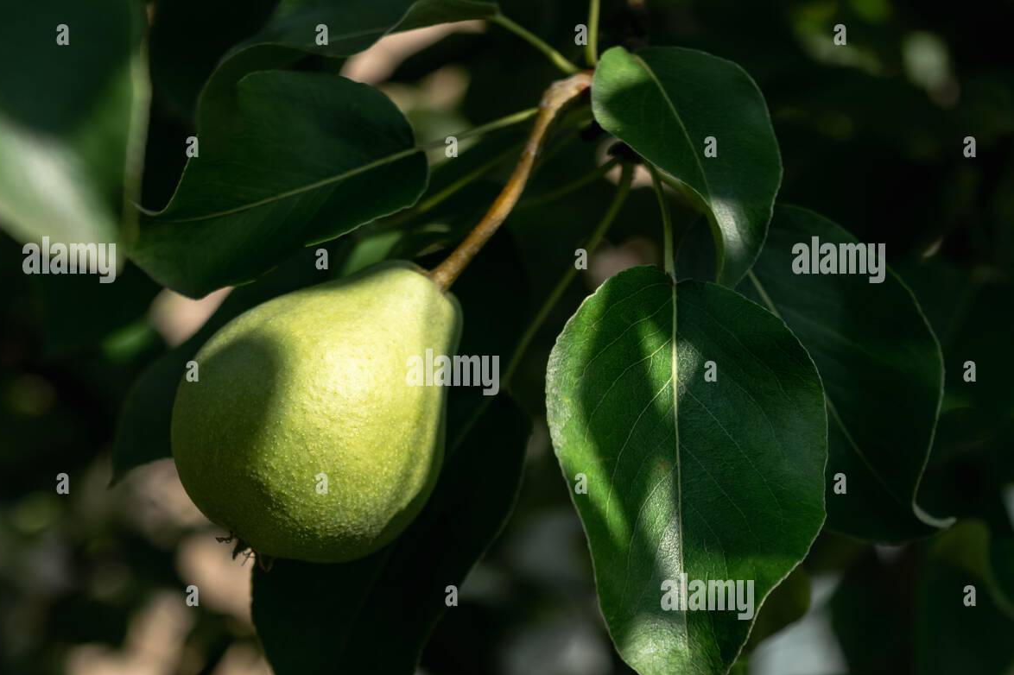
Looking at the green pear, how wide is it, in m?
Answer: 0.047 meters
